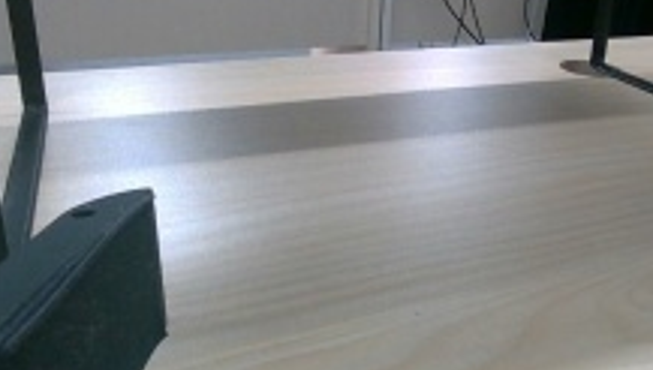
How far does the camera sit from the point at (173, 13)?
about 128.9 cm
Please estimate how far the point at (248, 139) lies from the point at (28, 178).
about 9.0 cm
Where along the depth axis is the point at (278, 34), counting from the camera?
about 137.5 cm
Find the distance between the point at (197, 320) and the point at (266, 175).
about 9.4 cm
